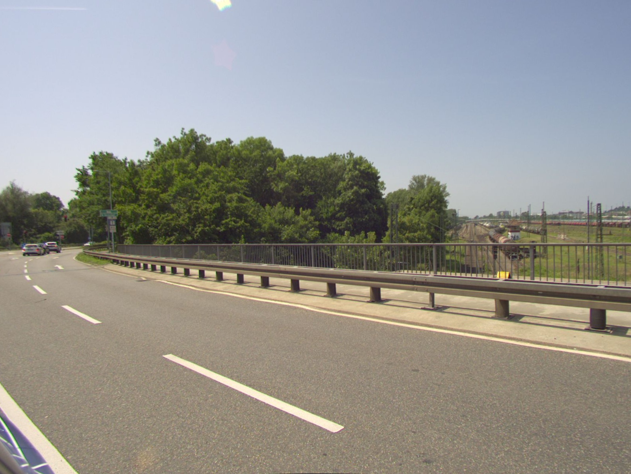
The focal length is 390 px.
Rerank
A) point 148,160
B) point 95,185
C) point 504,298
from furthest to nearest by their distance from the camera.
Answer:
point 148,160, point 95,185, point 504,298

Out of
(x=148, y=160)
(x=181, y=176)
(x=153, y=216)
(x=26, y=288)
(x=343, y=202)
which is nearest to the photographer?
(x=26, y=288)

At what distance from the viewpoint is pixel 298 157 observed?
6942 centimetres

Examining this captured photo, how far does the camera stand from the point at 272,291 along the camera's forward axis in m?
9.95

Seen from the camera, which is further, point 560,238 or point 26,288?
point 26,288

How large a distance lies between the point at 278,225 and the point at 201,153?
21284mm

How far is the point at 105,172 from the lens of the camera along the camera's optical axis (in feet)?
147

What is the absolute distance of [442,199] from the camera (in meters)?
76.3

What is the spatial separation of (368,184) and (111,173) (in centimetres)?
3783

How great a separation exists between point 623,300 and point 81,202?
5093cm

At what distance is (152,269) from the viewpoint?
17813mm

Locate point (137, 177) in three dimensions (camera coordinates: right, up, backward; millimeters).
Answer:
(-18580, 5975, -41269)

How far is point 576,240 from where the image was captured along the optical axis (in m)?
8.03

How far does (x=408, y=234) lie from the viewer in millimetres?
47226

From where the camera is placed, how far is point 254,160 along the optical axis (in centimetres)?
5959

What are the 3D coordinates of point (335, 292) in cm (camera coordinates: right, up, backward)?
(45, -124, -909)

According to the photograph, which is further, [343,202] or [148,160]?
[343,202]

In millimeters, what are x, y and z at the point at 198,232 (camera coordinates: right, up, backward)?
(-9599, 371, -32354)

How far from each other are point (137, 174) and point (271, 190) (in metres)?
26.3

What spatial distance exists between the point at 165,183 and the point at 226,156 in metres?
16.3

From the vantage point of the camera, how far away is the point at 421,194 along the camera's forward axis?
78709 mm

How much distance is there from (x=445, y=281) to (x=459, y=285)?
1.06 ft
